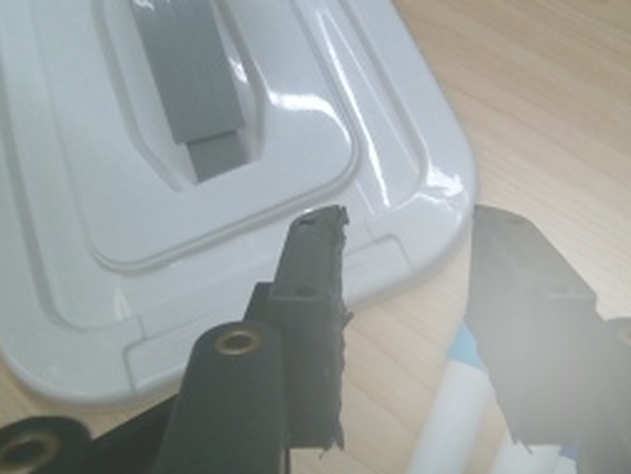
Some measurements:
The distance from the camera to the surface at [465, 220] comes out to 17.4 cm.
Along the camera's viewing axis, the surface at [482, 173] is 19.0 cm out.
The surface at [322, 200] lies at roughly 18.7 cm from the camera.
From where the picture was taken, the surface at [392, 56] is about 20.0 cm away.
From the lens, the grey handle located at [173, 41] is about 17.5 cm away.
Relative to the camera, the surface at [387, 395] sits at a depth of 16.8 cm.
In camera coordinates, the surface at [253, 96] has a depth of 20.2 cm.
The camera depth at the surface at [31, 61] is 22.3 cm.
